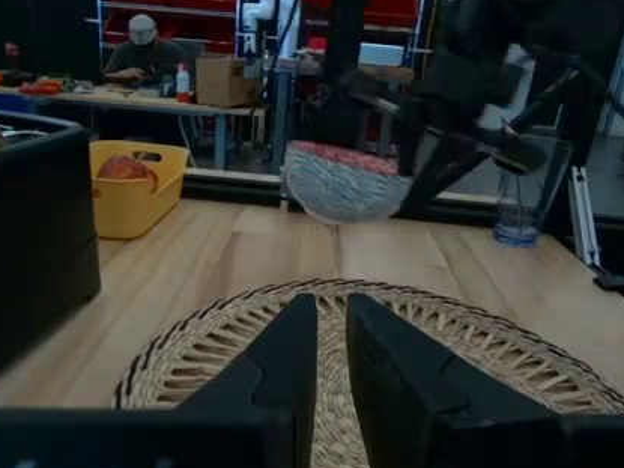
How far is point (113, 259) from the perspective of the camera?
0.552 metres

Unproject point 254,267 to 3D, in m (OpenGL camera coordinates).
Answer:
(-0.068, -0.039, -0.570)

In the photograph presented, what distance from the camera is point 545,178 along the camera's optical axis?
72.2cm

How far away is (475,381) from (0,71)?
12.485 ft

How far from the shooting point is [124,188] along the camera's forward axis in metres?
0.567

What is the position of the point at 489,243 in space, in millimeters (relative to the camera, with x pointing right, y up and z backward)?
(258, -13, -719)

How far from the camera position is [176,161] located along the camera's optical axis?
0.739 m

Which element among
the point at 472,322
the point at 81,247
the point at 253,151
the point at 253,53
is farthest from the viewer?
the point at 253,151

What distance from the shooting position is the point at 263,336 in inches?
3.22

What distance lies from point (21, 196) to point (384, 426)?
1.158ft

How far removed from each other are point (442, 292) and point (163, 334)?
31.0 centimetres

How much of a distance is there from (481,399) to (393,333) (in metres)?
0.024

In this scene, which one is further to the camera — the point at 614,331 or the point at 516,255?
the point at 516,255

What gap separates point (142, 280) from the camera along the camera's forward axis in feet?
1.683

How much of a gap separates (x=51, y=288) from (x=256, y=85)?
263.2 cm

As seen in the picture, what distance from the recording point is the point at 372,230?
718 millimetres

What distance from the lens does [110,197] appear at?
56.9 cm

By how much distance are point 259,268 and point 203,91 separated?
8.136 feet

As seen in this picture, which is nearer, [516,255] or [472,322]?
[472,322]

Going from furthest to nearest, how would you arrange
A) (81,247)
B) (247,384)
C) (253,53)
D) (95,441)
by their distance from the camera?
(253,53), (81,247), (247,384), (95,441)

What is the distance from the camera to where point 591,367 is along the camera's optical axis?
0.420m

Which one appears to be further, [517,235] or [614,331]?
[517,235]

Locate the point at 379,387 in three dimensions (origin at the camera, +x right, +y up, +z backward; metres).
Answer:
(0.011, -0.026, -0.082)
